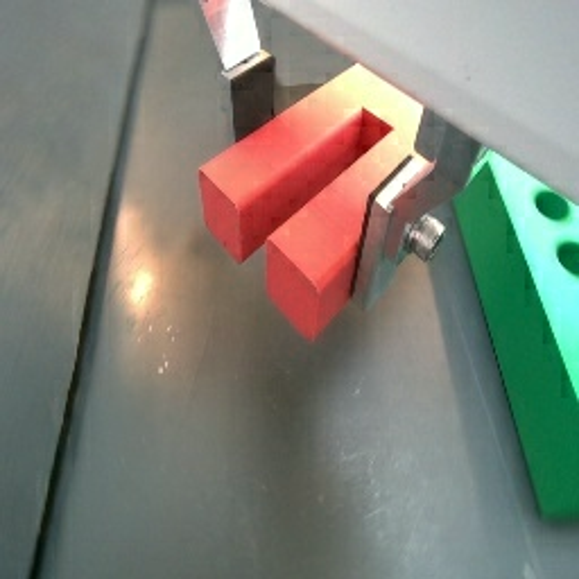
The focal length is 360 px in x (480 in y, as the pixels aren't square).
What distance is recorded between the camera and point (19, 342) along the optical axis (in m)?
0.196

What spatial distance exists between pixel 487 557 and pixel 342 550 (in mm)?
74

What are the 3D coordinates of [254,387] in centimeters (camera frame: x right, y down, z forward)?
(-1.7, 4.4, 21.9)

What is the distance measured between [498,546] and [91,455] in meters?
0.224

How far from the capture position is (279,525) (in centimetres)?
18.6

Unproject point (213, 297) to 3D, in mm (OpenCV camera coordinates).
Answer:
(-48, 3, 248)

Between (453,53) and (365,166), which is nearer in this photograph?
(453,53)

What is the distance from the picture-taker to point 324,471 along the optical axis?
19.7 cm

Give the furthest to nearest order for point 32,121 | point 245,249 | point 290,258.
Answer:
point 32,121 > point 245,249 > point 290,258

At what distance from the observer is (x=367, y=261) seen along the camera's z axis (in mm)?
122

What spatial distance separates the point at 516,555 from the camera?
0.180m

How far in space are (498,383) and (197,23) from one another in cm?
41.0

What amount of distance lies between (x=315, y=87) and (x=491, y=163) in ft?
0.576

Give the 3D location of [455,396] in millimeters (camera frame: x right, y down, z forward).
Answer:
(106, 49, 216)

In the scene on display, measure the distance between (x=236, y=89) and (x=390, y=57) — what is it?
0.086 meters

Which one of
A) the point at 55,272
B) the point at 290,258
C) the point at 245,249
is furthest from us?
the point at 55,272

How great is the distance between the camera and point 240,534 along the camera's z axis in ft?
0.603

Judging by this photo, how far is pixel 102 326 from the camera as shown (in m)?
0.237

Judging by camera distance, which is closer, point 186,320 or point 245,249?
point 245,249

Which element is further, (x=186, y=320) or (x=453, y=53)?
(x=186, y=320)

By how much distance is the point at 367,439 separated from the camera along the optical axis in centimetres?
20.5

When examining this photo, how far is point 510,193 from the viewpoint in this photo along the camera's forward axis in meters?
0.221
